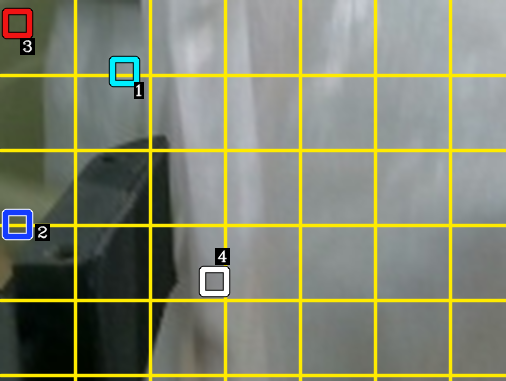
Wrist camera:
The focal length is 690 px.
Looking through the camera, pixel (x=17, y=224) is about 5.5 in away.
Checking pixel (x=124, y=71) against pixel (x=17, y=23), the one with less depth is pixel (x=124, y=71).
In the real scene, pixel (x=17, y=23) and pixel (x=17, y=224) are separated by 5.2 in, point to point.
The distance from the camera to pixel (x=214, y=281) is 5.0 in.
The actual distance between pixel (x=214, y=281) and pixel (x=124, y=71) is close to 2.4 in.
